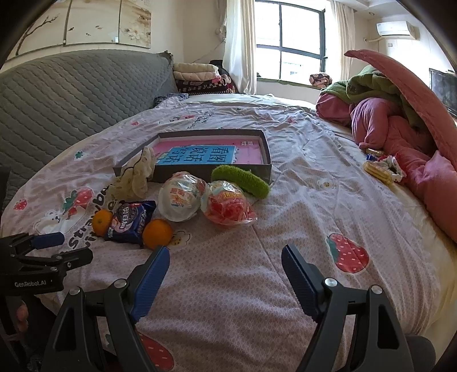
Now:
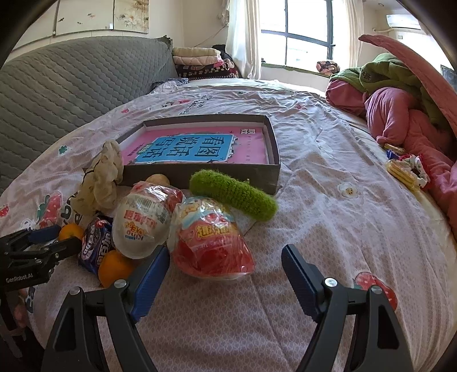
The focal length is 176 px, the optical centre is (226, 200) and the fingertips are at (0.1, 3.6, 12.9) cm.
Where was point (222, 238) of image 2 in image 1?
[237, 199]
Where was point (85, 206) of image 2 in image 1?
[122, 193]
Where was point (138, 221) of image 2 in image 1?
[181, 194]
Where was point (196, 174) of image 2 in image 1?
[217, 167]
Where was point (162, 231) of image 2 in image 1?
[196, 202]
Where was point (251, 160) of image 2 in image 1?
[250, 162]
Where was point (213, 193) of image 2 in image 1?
[229, 178]
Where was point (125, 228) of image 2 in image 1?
[171, 199]
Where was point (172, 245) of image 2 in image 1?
[204, 208]
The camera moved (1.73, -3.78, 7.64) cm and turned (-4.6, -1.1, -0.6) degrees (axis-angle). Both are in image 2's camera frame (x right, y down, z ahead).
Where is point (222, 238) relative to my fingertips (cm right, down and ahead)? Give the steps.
Same point in image 1: (237, 199)
Lens distortion: small
Without the rotation = (237, 199) rotated by (4.6, 1.1, 0.6) degrees = (241, 185)
Disparity in y = 185 − 238 = -53 px
Pixels from centre = 185 − 200 = -15 px
Depth = (focal length × move down − pixels from centre × move ahead) / disparity = (176 × (-3.78) − (-15) × 7.64) / (-53) = (-665.28 − (-114.6)) / (-53) = -550.68 / (-53) = 10.4 cm
Right of the camera = (x − centre x) × depth / focal length = (222 − 226) × 10.4 / 176 = -0.2 cm
Down from the camera = (y − centre y) × depth / focal length = (238 − 200) × 10.4 / 176 = 2.2 cm
Offset = (right, down, depth) − fingertips = (-0.2, 2.2, 10.4) − (0.1, 3.6, 12.9) = (-0.3, -1.4, -2.5) cm
If I closed now, would that point be between the fingertips? no
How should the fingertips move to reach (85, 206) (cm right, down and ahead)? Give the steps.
Same point in image 1: (122, 193)
Lens distortion: too large to triangulate
Estimated depth ≈ 15.2 cm
Right of the camera ≈ -16.0 cm
Down from the camera ≈ 0.7 cm
Offset = (right, down, depth) − fingertips = (-16.0, 0.7, 15.2) − (0.1, 3.6, 12.9) = (-16.1, -2.9, 2.3) cm
If I closed now, would that point be between the fingertips? no
